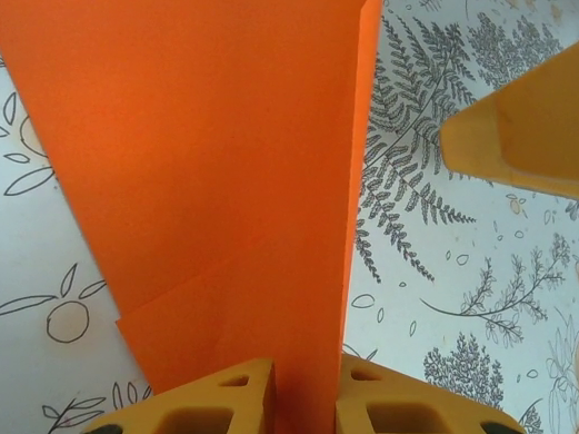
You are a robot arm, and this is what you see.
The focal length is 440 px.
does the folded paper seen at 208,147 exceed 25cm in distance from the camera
no

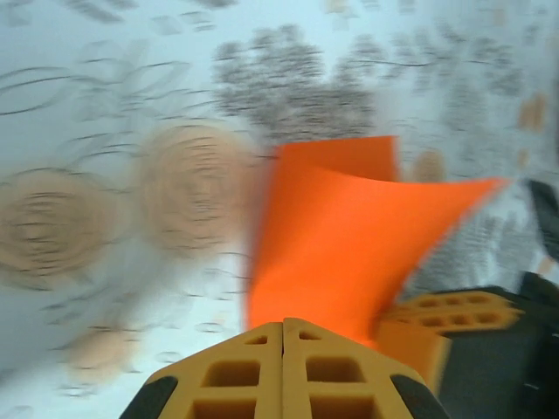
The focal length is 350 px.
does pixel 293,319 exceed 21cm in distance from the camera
no

